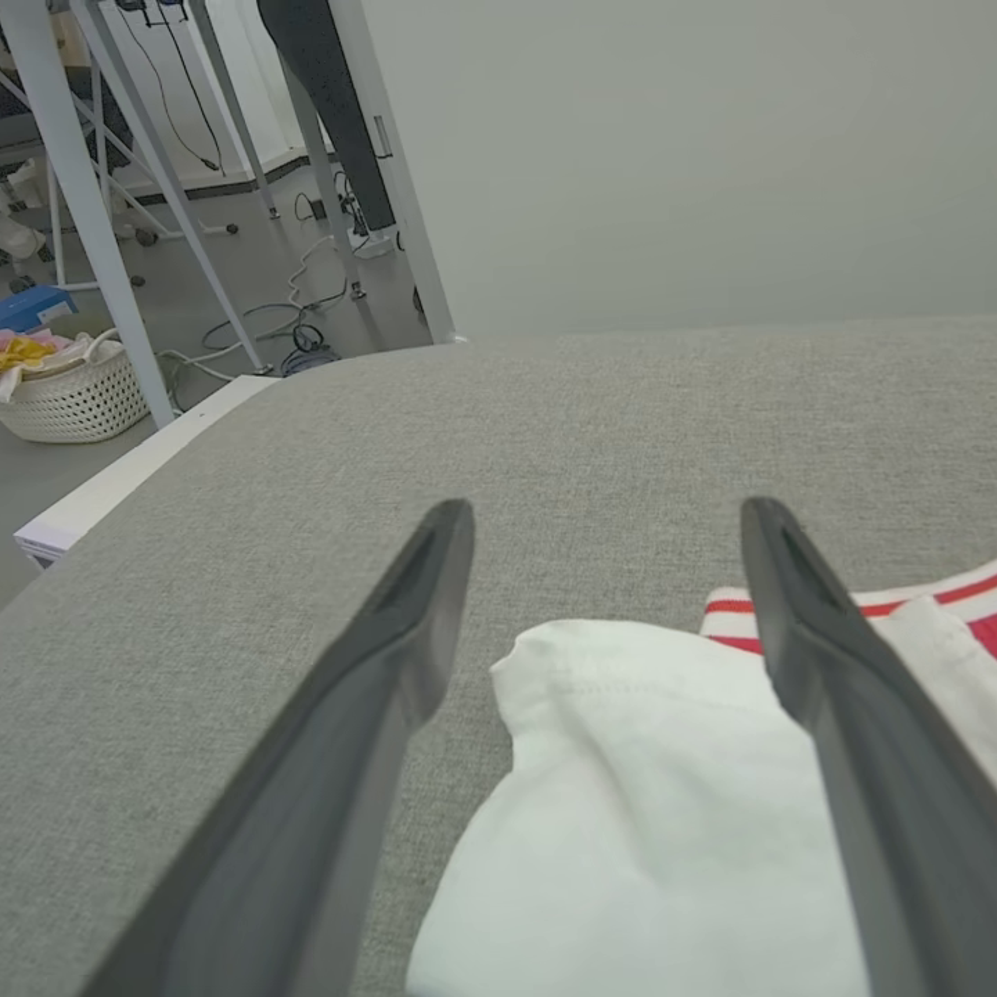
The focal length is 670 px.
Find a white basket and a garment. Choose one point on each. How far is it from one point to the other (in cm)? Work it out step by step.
White basket: pixel (76, 403), depth: about 112.0 cm
Garment: pixel (310, 43), depth: about 114.8 cm
Offset in the image plane: about 73.7 cm
Depth offset = 114.8 - 112.0 = 2.8 cm
Distance = sqrt(offset in the image plane^2 + depth offset^2) = sqrt(73.7^2 + 2.8^2) = 73.8 cm
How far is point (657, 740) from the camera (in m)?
0.151
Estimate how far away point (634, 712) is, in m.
0.157
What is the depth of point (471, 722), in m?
0.193
